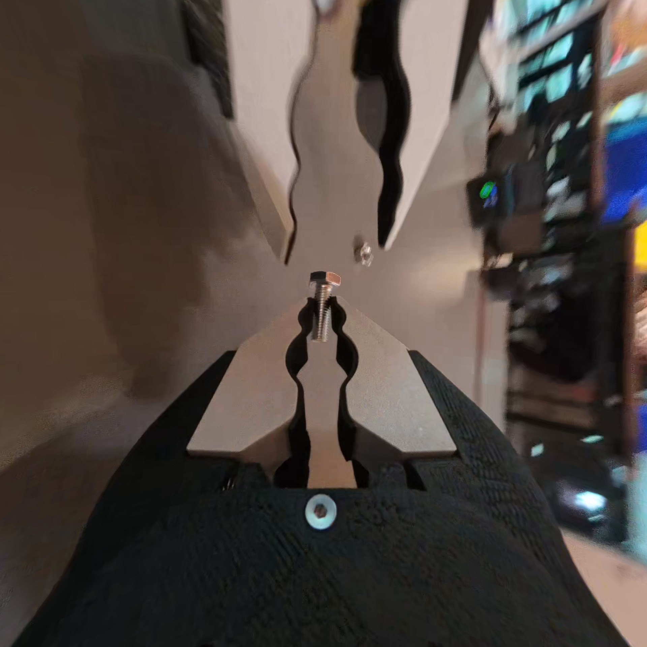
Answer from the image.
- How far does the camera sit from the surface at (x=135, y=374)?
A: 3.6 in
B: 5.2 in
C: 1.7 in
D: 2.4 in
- B
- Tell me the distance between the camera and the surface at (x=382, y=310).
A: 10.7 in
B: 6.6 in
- A
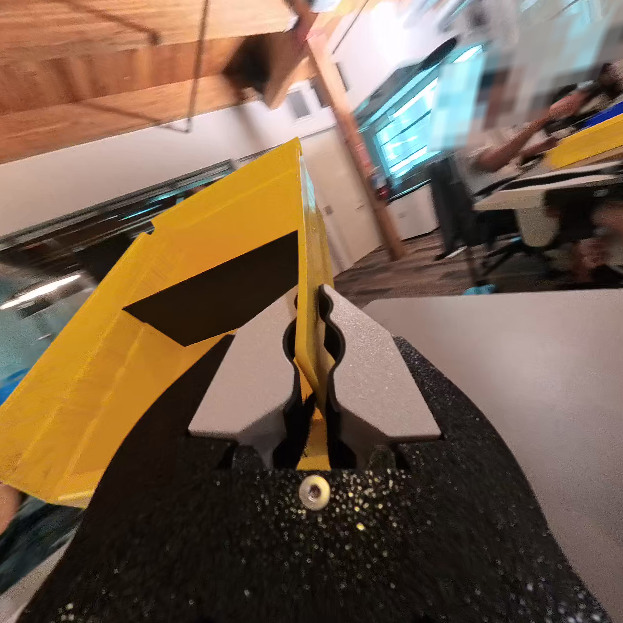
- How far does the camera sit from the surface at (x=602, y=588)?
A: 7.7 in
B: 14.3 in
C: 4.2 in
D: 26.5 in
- A
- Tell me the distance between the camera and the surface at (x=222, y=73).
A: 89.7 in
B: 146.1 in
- B
